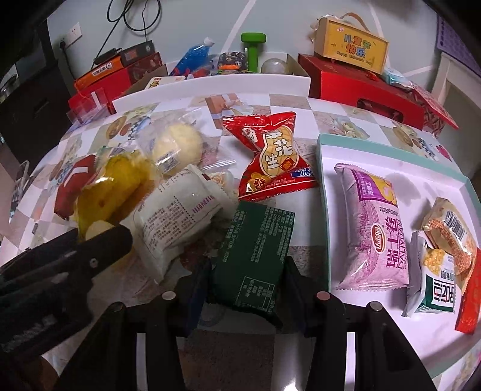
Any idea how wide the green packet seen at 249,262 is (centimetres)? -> 3.9 cm
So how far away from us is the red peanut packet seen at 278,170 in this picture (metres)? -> 0.144 m
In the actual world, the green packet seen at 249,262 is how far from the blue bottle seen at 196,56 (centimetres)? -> 56.3 cm
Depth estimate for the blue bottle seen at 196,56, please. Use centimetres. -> 37.5 cm
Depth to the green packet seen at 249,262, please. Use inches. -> 4.1 in
